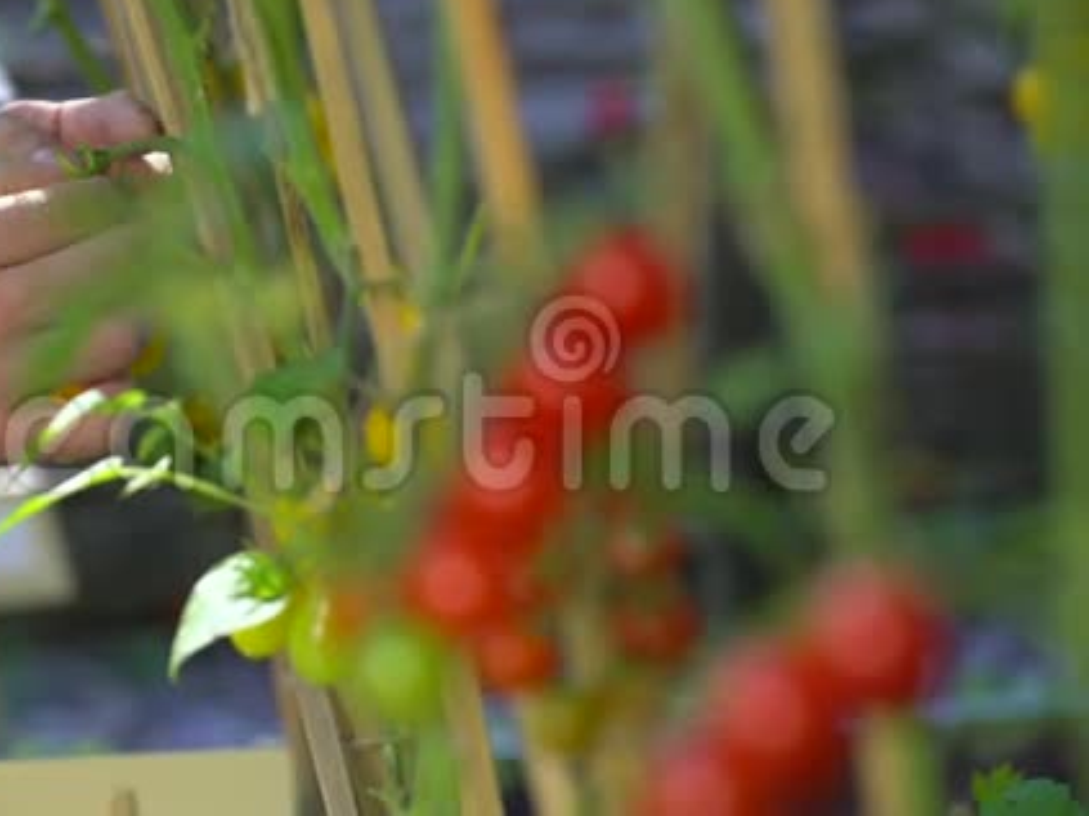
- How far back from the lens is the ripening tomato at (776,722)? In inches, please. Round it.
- 35 inches
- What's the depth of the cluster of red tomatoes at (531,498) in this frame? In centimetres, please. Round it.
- 96 centimetres
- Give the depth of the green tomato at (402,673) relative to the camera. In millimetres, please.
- 1022 millimetres
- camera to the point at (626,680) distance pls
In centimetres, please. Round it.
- 98 centimetres
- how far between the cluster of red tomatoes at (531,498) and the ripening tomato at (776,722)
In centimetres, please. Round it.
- 10 centimetres
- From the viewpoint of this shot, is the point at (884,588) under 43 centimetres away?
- No
